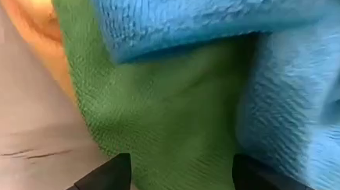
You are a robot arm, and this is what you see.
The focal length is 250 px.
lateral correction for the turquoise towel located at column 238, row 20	right
